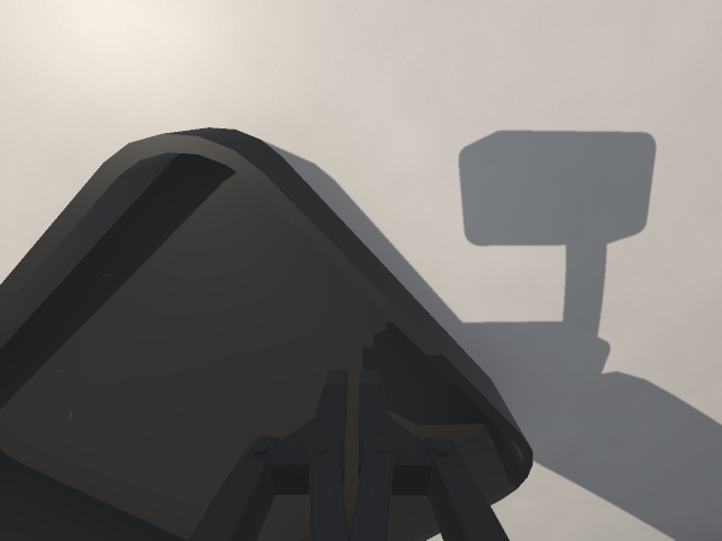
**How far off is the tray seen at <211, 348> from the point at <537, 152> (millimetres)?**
Approx. 163 millimetres.

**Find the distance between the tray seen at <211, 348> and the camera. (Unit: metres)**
Approx. 0.160 metres.

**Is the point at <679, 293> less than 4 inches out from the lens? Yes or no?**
No.

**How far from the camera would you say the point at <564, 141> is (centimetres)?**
Approx. 13.4 centimetres.

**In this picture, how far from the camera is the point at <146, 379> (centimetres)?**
Approx. 16.5 centimetres.

